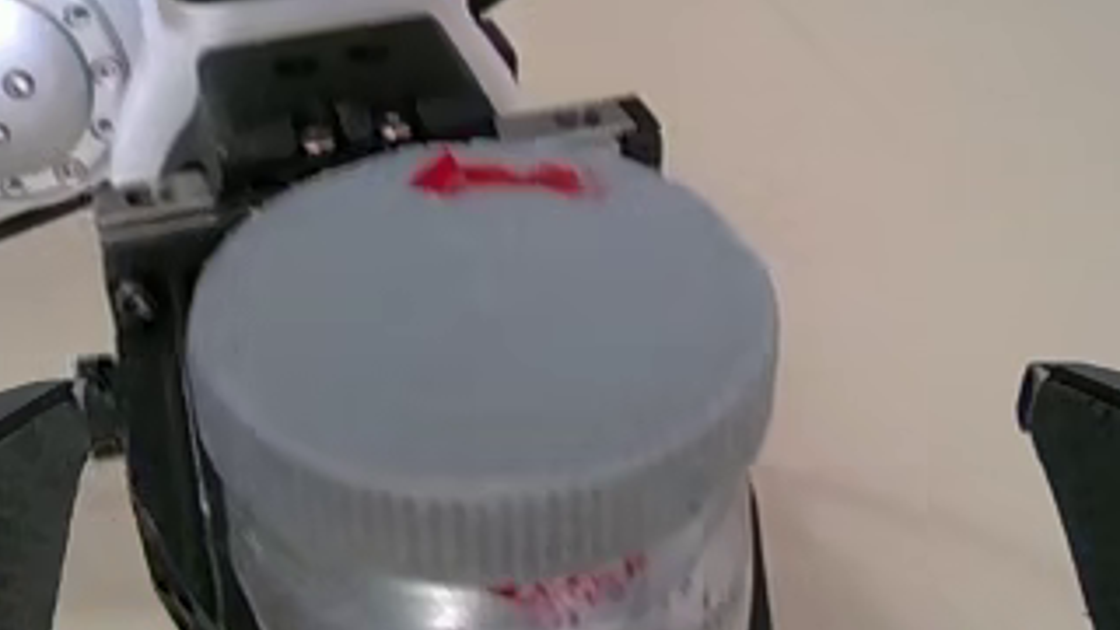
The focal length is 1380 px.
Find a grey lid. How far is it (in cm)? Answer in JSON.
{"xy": [484, 365], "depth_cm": 10.6}
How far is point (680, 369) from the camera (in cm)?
10.5
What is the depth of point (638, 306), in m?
0.112
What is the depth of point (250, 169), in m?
0.172
